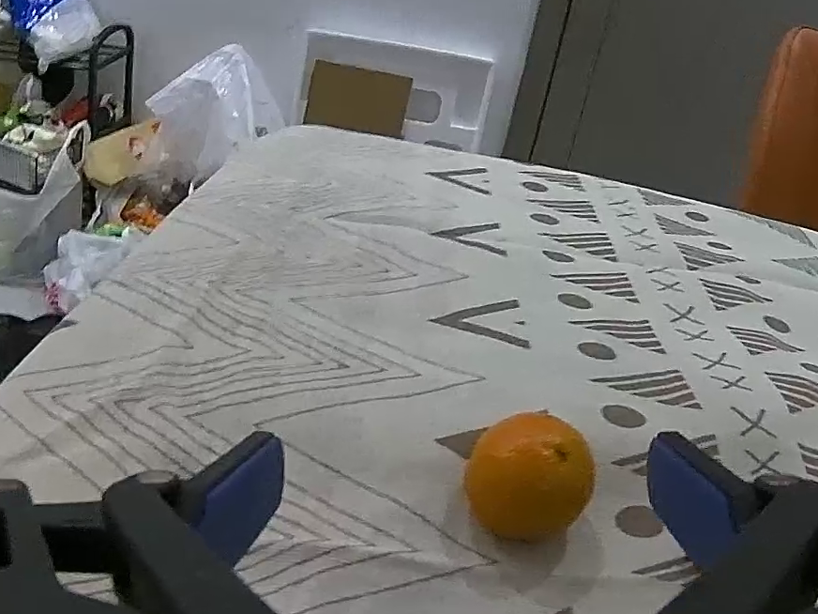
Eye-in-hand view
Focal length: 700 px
gripper aperture needed for the orange located at column 530, row 473 (cm)? Roughly is fine.

approx. 4 cm

Let me know the depth of the orange located at column 530, row 473. Report lengths in cm. Roughly is fine.

approx. 20 cm

